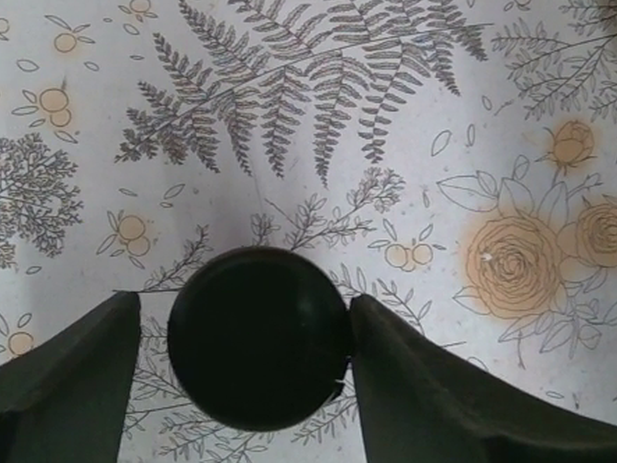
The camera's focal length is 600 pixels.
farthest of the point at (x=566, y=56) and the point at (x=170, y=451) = point at (x=566, y=56)
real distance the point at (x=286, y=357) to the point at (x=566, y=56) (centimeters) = 19.8
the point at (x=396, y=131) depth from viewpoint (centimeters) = 24.6
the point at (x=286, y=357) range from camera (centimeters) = 13.1
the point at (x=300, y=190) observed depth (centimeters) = 23.9
